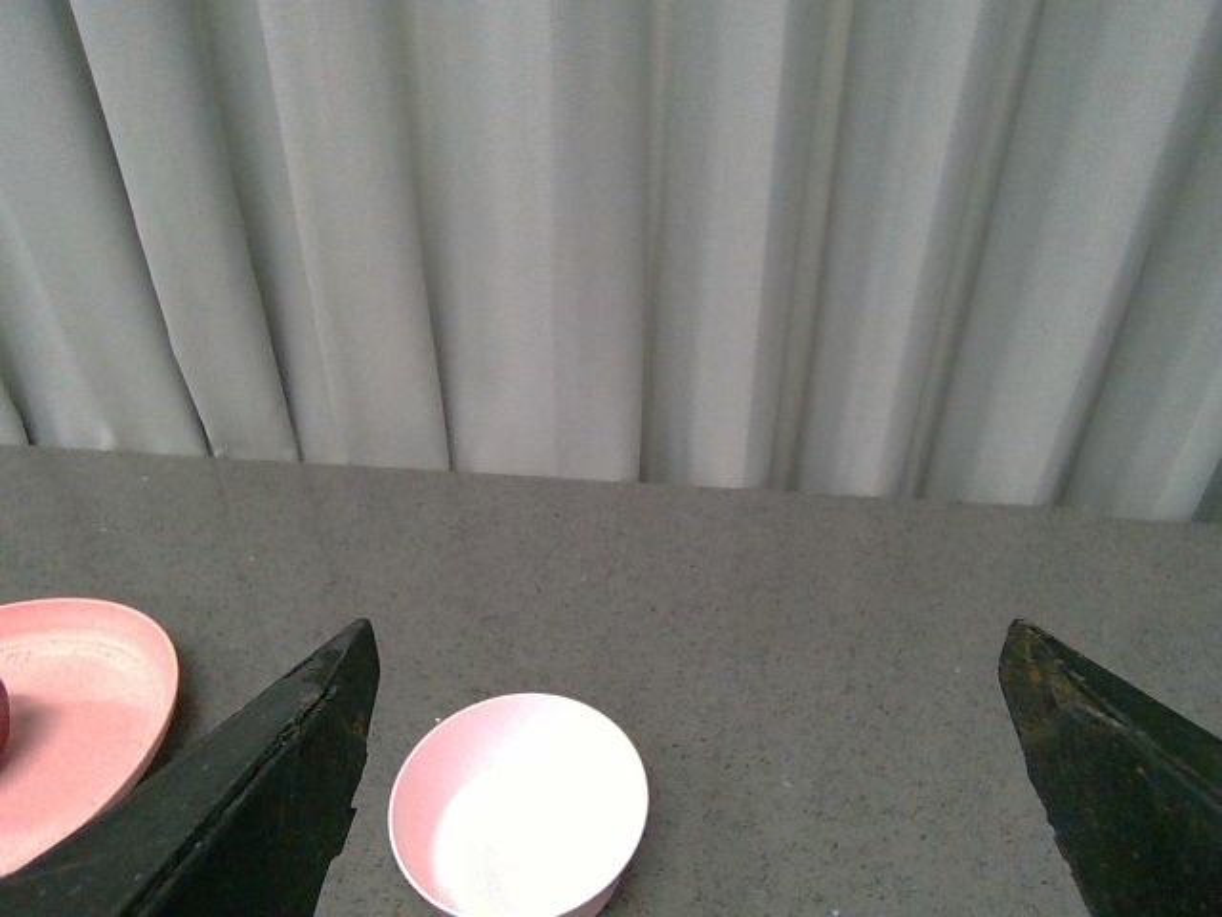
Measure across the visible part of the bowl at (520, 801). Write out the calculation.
Physical size ≈ 12.4 cm
Edge pixels: (390, 805), (646, 805)
Apparent size = 646 - 390 = 256 px
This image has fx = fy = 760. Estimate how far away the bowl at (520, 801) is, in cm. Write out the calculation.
Distance = focal length * physical size / apparent size = 760 * 12.4 / 256 = 36.8 cm
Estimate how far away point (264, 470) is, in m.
0.690
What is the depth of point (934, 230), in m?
0.575
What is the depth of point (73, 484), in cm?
67.3
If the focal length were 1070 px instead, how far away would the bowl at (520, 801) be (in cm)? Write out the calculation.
Distance = focal length * physical size / apparent size = 1070 * 12.4 / 256 = 51.8 cm
